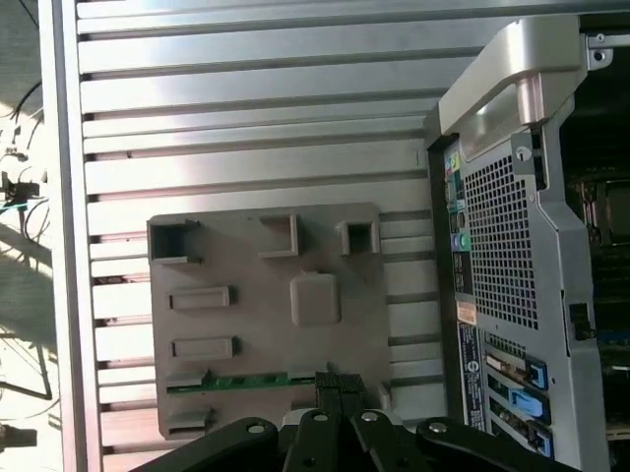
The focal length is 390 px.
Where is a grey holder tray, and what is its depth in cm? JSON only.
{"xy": [237, 255], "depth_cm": 36.3}
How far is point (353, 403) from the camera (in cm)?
13.2
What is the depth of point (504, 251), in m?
0.266
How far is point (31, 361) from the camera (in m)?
1.161
